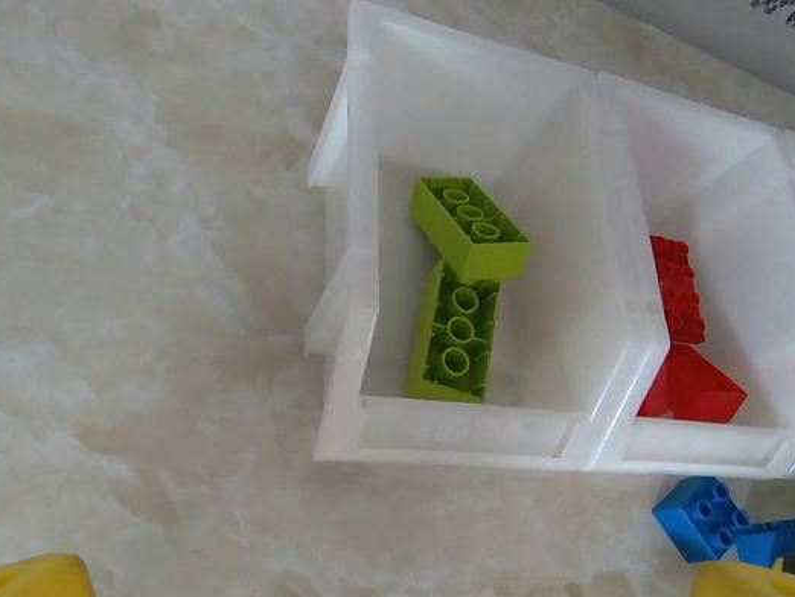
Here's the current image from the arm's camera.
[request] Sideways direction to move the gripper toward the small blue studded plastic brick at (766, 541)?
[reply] right
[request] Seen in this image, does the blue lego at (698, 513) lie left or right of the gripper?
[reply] right
